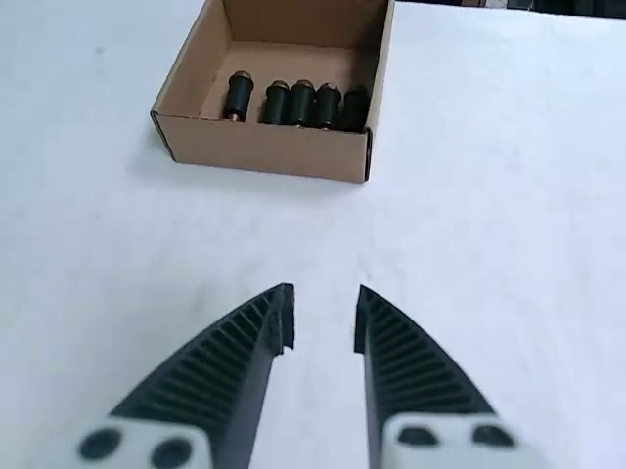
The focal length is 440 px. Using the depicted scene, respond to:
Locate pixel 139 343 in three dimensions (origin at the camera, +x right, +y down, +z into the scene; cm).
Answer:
(-10.9, 6.5, 26.3)

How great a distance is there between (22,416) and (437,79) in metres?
0.37

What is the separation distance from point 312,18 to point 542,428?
34.7cm

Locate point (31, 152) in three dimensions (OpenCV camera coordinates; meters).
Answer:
(-0.232, -0.066, 0.354)

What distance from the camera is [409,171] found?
323mm

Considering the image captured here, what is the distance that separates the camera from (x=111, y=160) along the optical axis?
13.58 inches

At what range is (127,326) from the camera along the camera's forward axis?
0.883 feet

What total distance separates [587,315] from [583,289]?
1.6cm

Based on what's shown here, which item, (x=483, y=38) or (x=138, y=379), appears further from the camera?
(x=483, y=38)

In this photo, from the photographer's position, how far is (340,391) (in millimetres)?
241

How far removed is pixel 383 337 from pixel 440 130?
0.871 feet

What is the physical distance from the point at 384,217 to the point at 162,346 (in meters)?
0.16

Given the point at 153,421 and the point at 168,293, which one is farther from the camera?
the point at 168,293

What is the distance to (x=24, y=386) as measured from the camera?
253mm

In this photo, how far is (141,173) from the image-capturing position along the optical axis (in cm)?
33.6

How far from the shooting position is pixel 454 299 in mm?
267

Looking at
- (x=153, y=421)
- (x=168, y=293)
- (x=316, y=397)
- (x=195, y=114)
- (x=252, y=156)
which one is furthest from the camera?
(x=195, y=114)

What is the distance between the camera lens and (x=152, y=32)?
43.0 centimetres

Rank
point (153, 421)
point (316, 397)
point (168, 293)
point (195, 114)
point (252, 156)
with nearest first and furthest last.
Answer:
point (153, 421), point (316, 397), point (168, 293), point (252, 156), point (195, 114)

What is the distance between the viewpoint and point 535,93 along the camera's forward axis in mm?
358

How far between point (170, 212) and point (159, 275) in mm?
50

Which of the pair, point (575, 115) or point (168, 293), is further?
point (575, 115)

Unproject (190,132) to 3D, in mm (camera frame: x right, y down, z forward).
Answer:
(-92, -72, 309)
